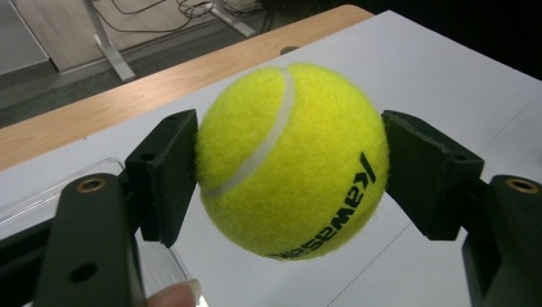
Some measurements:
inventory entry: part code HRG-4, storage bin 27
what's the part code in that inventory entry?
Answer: HRG-4
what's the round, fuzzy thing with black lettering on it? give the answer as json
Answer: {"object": "tennis ball"}
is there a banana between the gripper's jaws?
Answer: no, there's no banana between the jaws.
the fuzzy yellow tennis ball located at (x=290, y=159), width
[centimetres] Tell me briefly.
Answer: Looks like 6.5 centimetres.
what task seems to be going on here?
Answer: gripping a ball
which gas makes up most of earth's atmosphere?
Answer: nitrogen
